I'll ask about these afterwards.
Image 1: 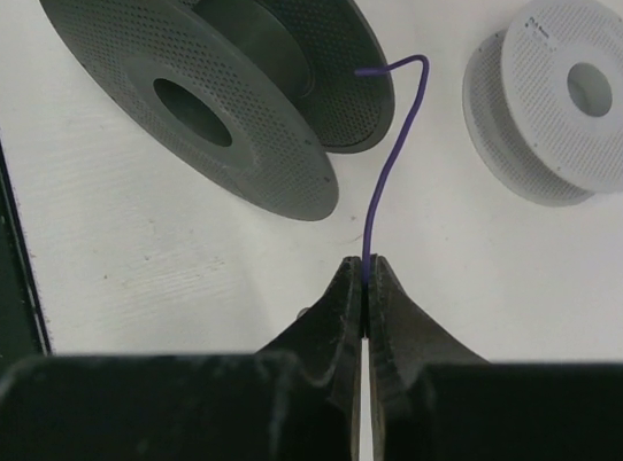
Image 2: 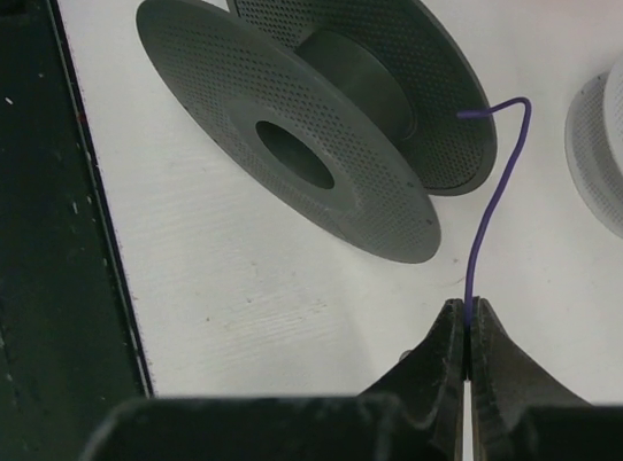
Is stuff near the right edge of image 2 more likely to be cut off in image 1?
No.
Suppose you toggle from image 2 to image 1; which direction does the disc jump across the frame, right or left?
Left.
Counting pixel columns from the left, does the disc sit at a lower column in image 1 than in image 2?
Yes.
